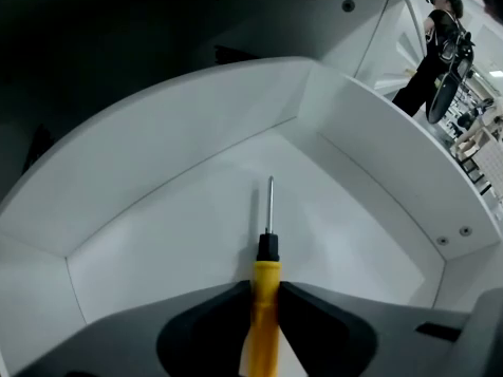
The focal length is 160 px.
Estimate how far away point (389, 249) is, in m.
0.134
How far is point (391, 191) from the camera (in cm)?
16.2
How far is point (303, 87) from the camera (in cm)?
16.3
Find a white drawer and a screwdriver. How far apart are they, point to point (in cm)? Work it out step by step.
White drawer: pixel (171, 251), depth: about 10.7 cm
Screwdriver: pixel (263, 330), depth: about 9.1 cm
Offset in the image plane: about 8.4 cm
Depth offset = 10.7 - 9.1 = 1.6 cm
Distance = sqrt(offset in the image plane^2 + depth offset^2) = sqrt(8.4^2 + 1.6^2) = 8.6 cm
